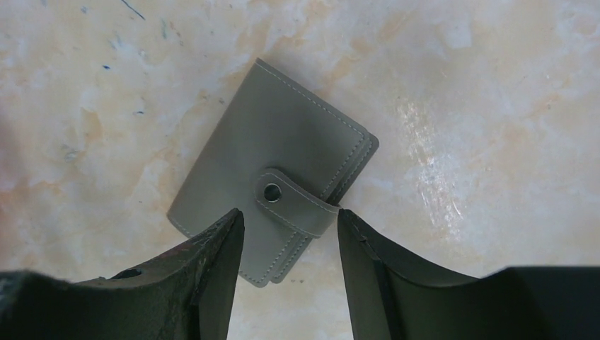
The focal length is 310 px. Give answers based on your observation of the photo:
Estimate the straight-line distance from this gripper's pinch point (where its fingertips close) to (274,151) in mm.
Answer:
34

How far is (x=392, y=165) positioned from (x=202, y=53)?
12.7 centimetres

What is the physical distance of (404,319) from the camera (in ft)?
0.199

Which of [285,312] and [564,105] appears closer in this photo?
[564,105]

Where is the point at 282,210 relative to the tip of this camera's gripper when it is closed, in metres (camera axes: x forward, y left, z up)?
(0.010, 0.005, 0.001)

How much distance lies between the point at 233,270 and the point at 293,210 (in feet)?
0.155

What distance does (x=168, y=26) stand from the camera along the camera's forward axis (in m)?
0.177

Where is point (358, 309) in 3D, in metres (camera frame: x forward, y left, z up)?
(0.103, -0.020, -0.047)

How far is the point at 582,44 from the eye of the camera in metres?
0.150

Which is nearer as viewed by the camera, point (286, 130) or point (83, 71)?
point (286, 130)

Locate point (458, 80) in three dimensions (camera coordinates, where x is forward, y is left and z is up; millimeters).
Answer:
(160, -84, 48)

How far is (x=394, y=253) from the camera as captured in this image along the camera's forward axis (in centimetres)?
8.9

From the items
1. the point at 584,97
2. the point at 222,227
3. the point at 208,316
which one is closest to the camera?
the point at 208,316

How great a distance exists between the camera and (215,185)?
0.546 ft

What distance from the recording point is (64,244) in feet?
0.681

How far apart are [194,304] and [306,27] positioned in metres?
0.147

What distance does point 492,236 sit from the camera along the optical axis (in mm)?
169

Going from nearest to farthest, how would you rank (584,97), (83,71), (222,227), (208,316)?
(208,316) < (222,227) < (584,97) < (83,71)

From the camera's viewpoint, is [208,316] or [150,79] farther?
[150,79]

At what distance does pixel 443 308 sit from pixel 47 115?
0.245m

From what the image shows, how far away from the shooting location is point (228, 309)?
0.373ft

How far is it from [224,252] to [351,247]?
4.5cm

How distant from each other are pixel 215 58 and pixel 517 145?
17.3 cm

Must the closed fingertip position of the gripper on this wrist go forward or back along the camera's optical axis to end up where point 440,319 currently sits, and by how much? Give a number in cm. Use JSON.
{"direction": "back", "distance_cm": 9.8}

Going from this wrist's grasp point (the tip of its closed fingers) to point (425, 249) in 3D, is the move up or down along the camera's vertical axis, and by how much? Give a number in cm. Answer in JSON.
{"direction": "down", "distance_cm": 2.4}

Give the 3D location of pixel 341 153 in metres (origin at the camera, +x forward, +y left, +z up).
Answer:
(0.155, -0.021, 0.009)

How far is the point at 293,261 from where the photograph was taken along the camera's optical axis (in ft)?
0.563
